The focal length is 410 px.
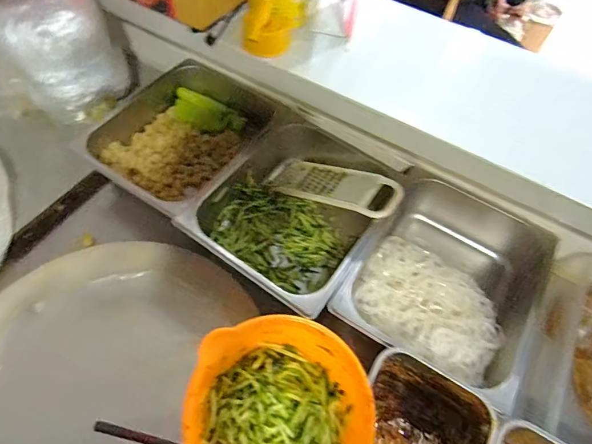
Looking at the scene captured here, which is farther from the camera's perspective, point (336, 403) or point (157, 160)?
point (157, 160)

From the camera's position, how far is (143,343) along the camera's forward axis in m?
0.63

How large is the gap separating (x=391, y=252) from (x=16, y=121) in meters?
0.77

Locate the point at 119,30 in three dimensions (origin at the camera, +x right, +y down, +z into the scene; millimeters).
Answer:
(-409, -443, 936)

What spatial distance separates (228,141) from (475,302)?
53.4 centimetres

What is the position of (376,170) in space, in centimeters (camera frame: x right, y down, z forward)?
(15.5, -10.0, 78.8)

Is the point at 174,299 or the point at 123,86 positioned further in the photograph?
the point at 123,86

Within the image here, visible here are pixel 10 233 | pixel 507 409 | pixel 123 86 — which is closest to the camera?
pixel 507 409

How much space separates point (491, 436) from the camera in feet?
1.60

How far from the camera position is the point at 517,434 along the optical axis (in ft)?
1.99

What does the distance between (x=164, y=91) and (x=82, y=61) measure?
0.543 ft

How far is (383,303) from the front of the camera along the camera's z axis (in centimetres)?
64.6

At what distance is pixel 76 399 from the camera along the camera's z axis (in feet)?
1.93

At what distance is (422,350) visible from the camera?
0.59m

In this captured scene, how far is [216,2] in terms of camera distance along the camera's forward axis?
0.63m

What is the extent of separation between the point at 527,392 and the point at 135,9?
951mm

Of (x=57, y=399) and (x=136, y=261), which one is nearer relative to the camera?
(x=57, y=399)

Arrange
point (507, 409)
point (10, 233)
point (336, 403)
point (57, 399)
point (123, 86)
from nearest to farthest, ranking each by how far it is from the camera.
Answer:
point (336, 403), point (507, 409), point (57, 399), point (10, 233), point (123, 86)

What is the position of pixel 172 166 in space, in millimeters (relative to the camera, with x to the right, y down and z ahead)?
(-243, -109, 799)

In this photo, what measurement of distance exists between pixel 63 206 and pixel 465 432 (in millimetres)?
742

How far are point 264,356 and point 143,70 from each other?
32.84 inches

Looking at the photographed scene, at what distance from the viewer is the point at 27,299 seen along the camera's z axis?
2.052ft

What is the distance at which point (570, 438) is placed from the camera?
0.61m
